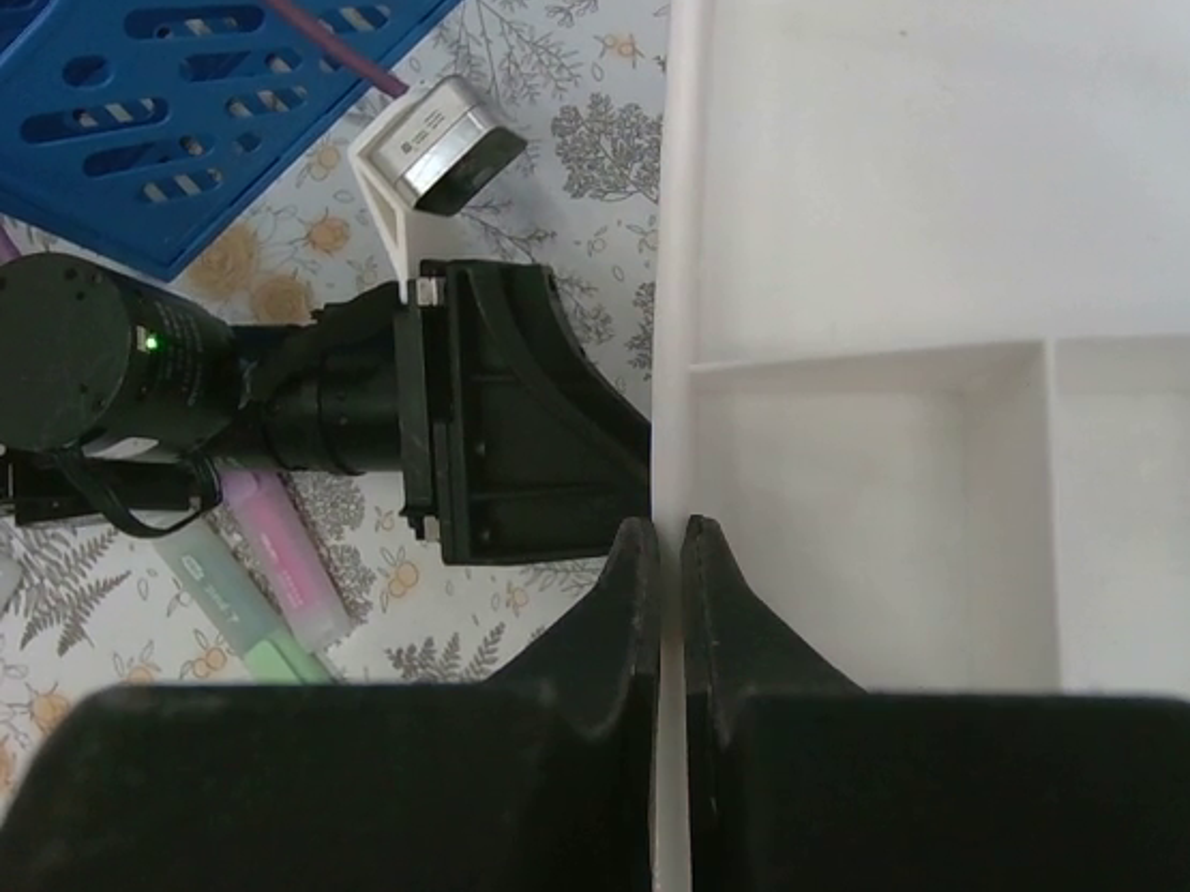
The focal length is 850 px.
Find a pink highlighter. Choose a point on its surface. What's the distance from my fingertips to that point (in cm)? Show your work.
Where the fingertips would meet: pixel (679, 538), depth ~ 14.9 cm
Pink highlighter: pixel (264, 511), depth ~ 36.8 cm
Forward = object depth - fingertip depth = 36.8 - 14.9 = 21.9 cm
Right of the fingertips ~ -18.4 cm
Down from the fingertips ~ 1.7 cm
Distance = sqrt(forward**2 + right**2 + down**2) = sqrt(21.9**2 + (-18.4)**2 + 1.7**2) = 28.7 cm
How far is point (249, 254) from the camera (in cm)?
39.9
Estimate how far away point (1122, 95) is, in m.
0.186
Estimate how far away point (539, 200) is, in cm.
39.3
